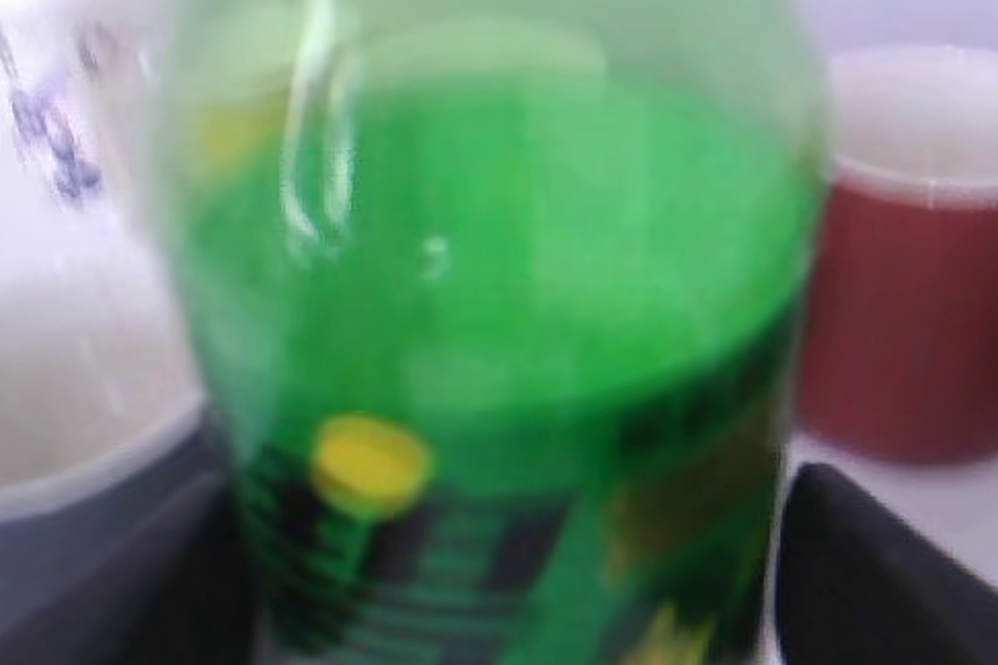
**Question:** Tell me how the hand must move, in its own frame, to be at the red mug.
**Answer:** 8.4 centimetres right, then 0.9 centimetres up, then 7.8 centimetres forward

